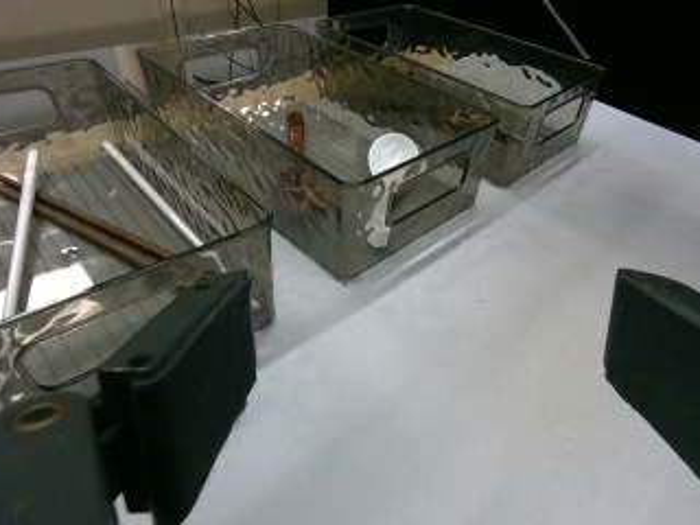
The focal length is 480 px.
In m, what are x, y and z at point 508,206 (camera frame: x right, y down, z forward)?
(0.134, -0.047, 0.390)

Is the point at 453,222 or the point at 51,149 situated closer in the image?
the point at 453,222

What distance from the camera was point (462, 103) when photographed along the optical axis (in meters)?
0.355

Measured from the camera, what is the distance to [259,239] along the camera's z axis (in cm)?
23.8

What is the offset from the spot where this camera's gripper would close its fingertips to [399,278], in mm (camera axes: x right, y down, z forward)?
(13, 4, 207)

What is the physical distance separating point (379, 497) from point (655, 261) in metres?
0.280

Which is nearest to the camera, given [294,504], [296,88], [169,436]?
[169,436]

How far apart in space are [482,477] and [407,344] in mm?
84

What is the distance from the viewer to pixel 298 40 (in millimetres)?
479

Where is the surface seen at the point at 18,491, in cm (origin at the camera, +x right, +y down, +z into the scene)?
(-3.4, 2.3, 5.1)

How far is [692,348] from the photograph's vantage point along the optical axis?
69 mm

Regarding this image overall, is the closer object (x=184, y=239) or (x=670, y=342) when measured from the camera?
(x=670, y=342)

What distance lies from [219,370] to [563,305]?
0.279m

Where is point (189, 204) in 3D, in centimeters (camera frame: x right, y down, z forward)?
(-10.8, -3.9, 33.0)

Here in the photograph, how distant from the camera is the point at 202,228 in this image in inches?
12.87

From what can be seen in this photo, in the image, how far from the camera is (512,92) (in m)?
0.514

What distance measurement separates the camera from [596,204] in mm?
398

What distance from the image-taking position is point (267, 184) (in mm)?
326

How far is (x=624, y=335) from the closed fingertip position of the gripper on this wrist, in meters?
0.041

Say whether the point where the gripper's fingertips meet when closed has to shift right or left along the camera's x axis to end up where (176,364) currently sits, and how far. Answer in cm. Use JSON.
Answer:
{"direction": "left", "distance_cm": 4.4}

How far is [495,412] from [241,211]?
17.4cm

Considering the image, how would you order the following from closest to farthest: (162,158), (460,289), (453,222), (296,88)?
1. (460,289)
2. (162,158)
3. (453,222)
4. (296,88)

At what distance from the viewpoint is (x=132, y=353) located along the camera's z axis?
2.67 inches

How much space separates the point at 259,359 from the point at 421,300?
107mm

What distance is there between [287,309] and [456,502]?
0.473 feet

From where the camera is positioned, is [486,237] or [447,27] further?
[447,27]

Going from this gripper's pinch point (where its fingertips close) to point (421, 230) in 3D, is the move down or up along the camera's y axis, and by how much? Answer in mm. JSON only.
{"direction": "up", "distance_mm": 30}
